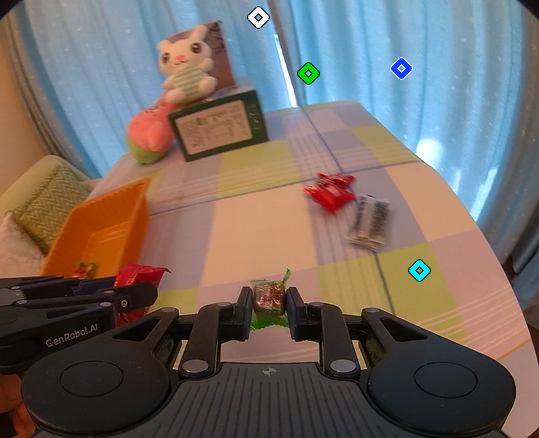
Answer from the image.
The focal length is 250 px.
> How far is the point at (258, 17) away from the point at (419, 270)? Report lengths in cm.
73.6
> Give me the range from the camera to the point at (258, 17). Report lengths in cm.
51.8
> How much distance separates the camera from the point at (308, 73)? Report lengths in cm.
68.7
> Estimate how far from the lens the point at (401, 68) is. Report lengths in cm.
57.1
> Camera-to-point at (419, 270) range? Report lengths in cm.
25.8
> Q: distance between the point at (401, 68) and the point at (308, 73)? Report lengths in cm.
30.3
